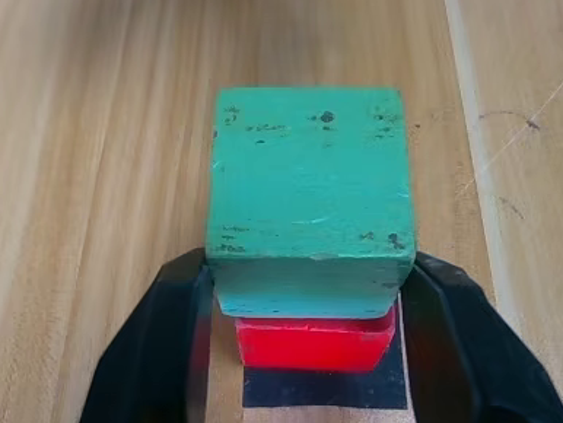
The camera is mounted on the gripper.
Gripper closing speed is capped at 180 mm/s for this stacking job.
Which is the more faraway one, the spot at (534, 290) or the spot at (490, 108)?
The spot at (490, 108).
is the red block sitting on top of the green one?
No, the red block is underneath the green one.
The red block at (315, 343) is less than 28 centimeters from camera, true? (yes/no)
Yes.
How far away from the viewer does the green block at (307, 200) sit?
10.7 centimeters.
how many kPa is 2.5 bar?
2.5 bar is 250 kPa.
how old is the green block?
I can't tell its age from a photo.
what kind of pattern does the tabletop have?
It has a light brown wood grain with streaks running along it.
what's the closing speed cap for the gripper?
The cap is 180 mm/s.
